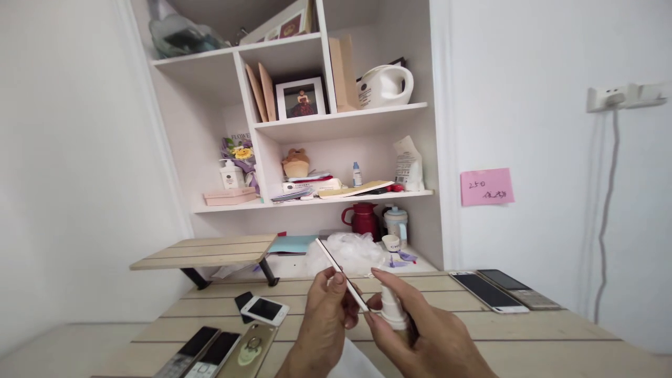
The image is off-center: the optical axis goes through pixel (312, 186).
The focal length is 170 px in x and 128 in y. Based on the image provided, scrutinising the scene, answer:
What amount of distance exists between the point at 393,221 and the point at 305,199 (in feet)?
1.414

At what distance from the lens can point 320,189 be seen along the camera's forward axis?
0.752 metres

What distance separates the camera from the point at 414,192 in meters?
0.554

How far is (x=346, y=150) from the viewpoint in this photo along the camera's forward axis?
893mm

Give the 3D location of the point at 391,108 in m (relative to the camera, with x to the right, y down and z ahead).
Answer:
(0.245, -0.319, 0.513)

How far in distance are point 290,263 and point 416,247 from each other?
0.565 m

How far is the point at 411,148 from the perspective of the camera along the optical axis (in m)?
0.539

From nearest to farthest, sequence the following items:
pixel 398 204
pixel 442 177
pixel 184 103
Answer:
pixel 442 177 < pixel 184 103 < pixel 398 204

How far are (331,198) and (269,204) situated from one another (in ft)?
0.715

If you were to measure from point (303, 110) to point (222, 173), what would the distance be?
52.8cm

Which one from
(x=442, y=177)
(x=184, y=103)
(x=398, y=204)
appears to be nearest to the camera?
(x=442, y=177)

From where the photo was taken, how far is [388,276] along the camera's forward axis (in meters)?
0.194

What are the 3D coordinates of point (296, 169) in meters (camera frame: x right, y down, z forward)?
(-0.075, -0.105, 0.782)

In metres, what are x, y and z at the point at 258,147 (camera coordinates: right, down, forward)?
(-0.180, -0.173, 0.556)

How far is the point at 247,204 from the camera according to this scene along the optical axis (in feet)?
2.033

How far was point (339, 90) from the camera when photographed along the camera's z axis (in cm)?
51.8

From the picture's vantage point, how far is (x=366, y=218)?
2.649ft

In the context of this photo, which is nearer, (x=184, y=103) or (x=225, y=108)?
(x=184, y=103)

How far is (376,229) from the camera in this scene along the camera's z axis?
810 mm

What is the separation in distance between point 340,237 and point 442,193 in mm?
475

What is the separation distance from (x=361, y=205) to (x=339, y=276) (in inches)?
24.76

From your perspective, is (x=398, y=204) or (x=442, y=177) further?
(x=398, y=204)
